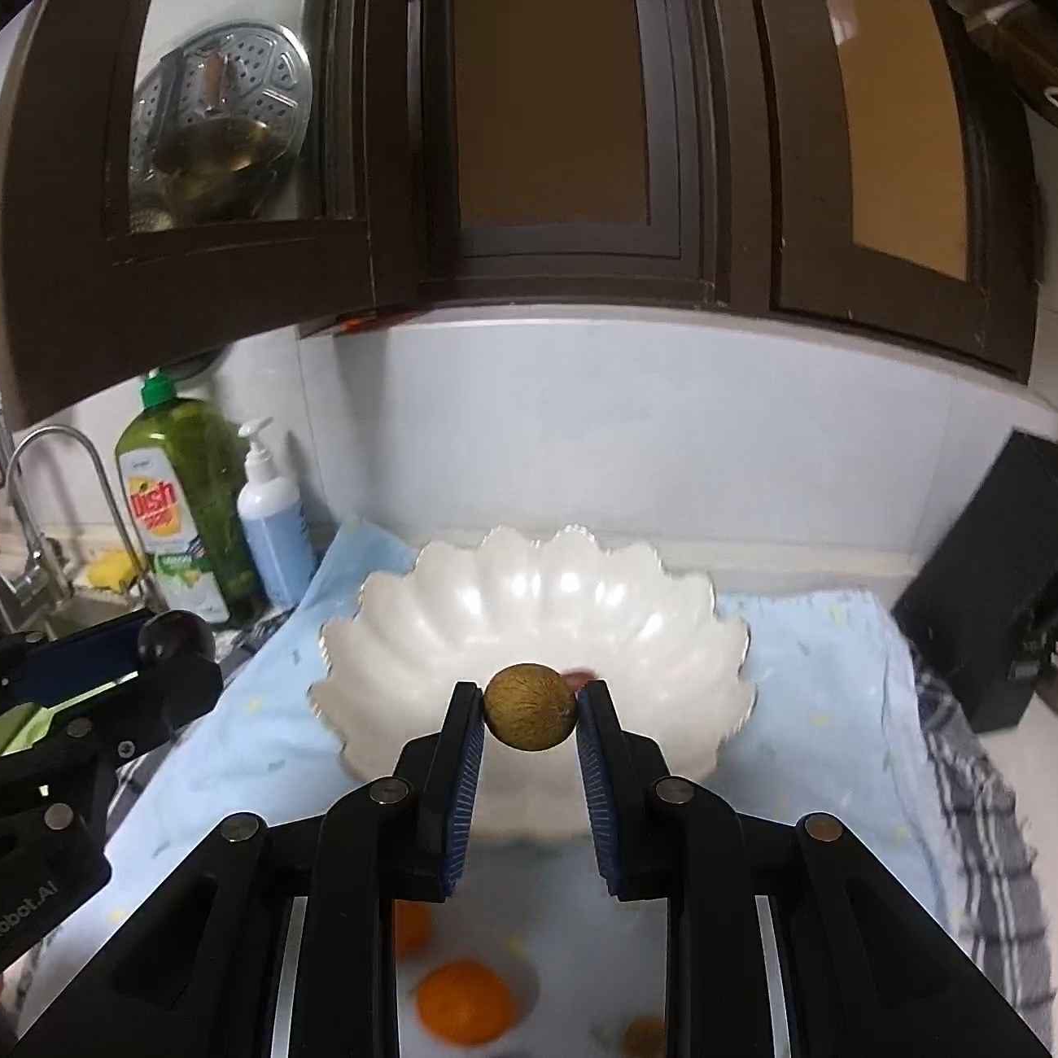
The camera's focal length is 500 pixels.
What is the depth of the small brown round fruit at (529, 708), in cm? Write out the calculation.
True span: about 2.1 cm
Endpoints: (529, 663), (529, 749)
Apparent span = 749 - 663 = 86 px
Distance from the camera = focal length * true span / apparent span = 500 * 2.1 / 86 = 12.2 cm
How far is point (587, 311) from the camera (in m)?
0.374
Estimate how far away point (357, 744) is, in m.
0.264
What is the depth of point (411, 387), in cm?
39.4
